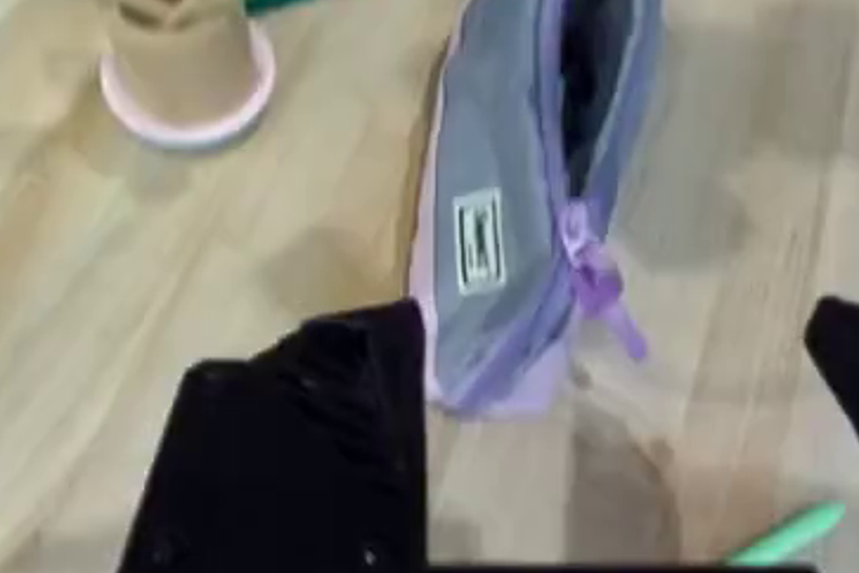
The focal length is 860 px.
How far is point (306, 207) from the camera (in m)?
0.398
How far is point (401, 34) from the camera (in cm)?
44.6
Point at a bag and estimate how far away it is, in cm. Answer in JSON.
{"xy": [547, 74], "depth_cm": 32.2}
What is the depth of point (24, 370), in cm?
35.3
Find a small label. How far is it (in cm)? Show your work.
Pixel: (479, 207)
Edge pixels: (476, 193), (482, 292)
Apparent span = sqrt((482 - 476)^2 + (292 - 193)^2) = 99 px
Actual span ≈ 4.0 cm
Depth = focal length * actual span / apparent span = 860 * 4.0 / 99 = 34.7 cm
